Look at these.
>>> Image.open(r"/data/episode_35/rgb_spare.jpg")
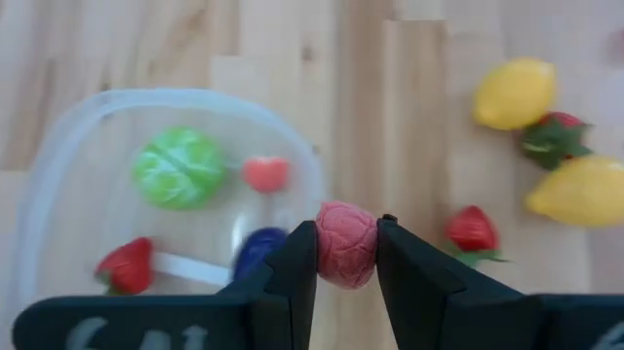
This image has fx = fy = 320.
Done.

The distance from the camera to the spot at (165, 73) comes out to 24.0 centimeters.
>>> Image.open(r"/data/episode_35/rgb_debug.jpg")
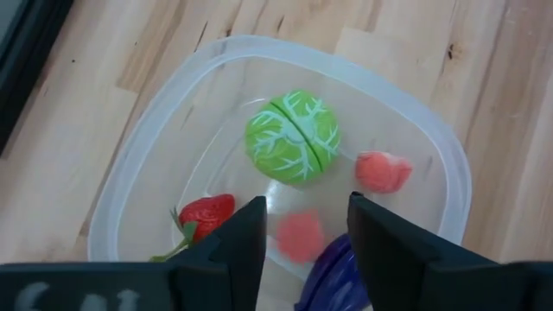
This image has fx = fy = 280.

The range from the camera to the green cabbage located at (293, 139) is 13.8 centimeters.
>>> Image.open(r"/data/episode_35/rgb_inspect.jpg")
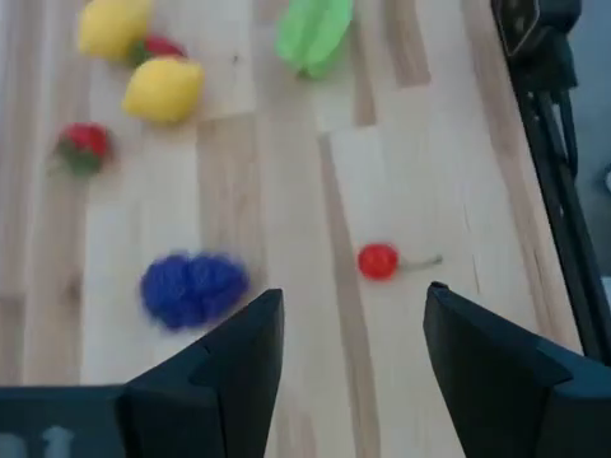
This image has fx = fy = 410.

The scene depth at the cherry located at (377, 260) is 25.1 centimeters.
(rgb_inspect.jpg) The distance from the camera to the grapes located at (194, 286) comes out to 24.1 centimeters.
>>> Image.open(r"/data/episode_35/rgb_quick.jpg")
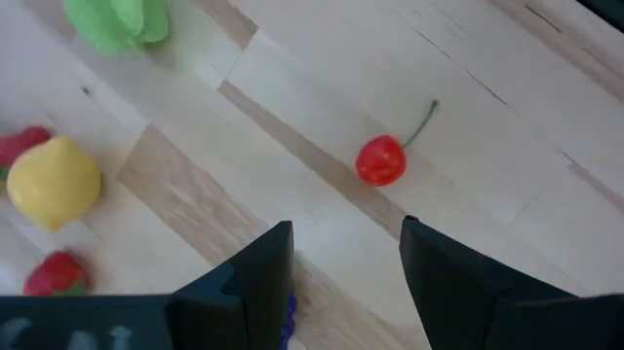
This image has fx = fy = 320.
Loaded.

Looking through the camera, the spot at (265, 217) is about 19.1 centimeters away.
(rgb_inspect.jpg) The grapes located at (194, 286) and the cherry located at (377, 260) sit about 11.0 centimeters from each other.
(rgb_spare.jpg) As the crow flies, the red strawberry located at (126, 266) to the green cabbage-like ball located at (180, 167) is 7.0 centimeters.
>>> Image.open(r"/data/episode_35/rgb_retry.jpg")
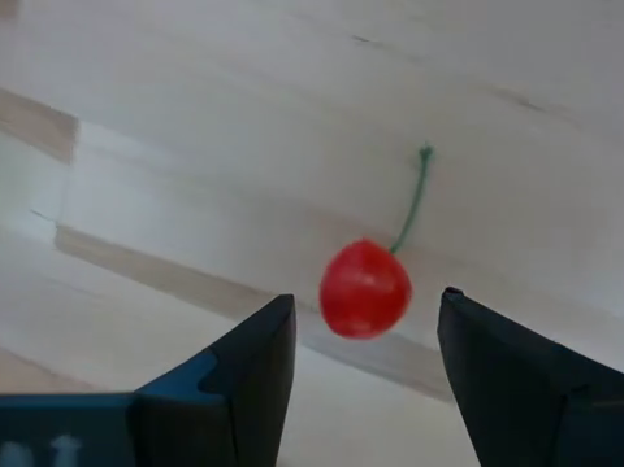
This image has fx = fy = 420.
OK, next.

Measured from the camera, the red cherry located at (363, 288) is 10.6 centimeters away.
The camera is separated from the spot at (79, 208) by 13.8 centimeters.
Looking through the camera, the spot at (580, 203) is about 11.2 centimeters away.
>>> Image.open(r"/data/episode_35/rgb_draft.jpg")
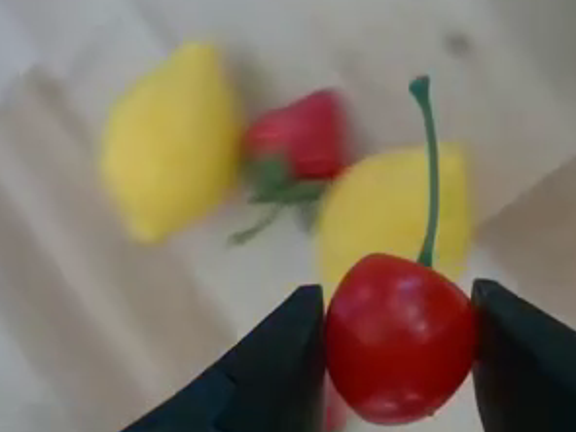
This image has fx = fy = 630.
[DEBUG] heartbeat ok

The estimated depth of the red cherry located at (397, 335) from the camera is 9.2 centimeters.
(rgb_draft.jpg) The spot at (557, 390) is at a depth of 6.9 centimeters.
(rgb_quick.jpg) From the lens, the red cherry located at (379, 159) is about 15.3 centimeters away.
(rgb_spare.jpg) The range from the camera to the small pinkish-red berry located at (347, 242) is 10.1 centimeters.
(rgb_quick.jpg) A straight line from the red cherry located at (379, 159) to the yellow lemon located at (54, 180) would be 18.1 centimeters long.
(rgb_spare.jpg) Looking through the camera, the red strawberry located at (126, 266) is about 18.6 centimeters away.
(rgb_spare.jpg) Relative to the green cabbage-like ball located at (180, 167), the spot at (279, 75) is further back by 5.7 centimeters.
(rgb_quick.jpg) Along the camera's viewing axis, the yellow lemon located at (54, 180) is 17.7 centimeters out.
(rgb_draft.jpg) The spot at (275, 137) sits 18.4 centimeters from the camera.
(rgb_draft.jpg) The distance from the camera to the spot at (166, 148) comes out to 18.7 centimeters.
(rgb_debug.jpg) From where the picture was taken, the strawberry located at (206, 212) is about 15.6 centimeters away.
